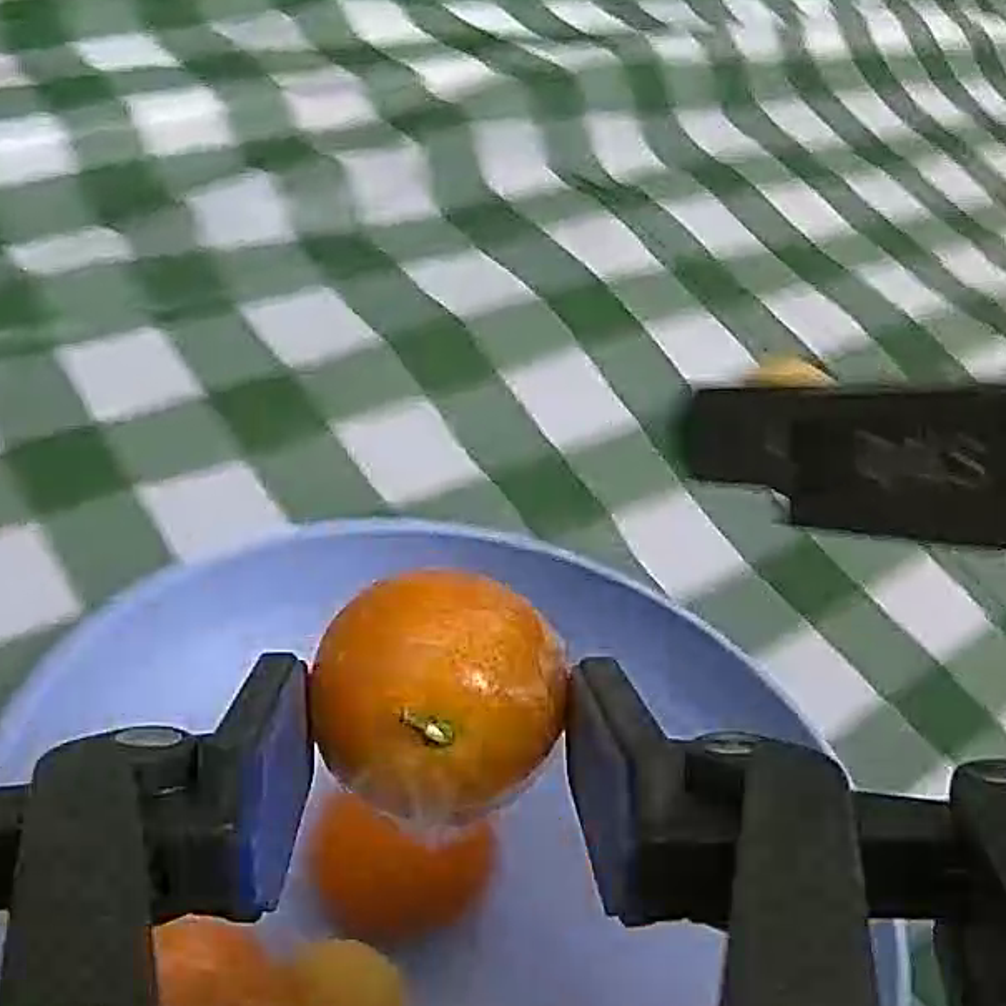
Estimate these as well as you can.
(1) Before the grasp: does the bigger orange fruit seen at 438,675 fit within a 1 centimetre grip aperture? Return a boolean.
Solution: False
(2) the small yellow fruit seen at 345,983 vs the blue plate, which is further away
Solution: The blue plate
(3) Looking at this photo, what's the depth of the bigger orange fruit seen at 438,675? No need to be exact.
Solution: 13 centimetres
